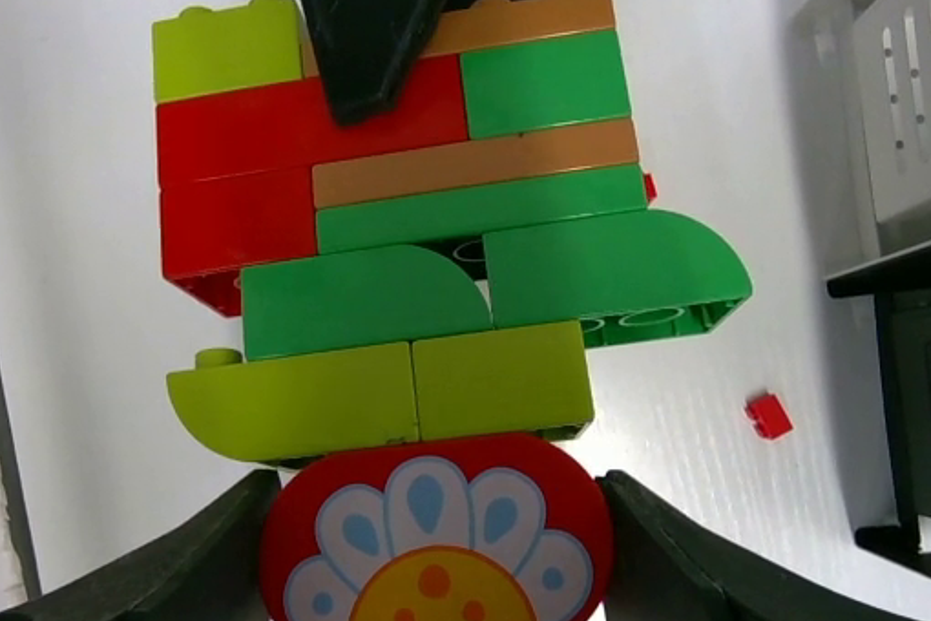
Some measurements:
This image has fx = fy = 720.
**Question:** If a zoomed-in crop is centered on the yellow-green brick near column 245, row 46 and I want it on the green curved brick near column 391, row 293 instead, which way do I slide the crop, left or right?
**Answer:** right

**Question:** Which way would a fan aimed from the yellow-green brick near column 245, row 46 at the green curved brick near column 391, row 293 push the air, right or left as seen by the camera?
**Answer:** right

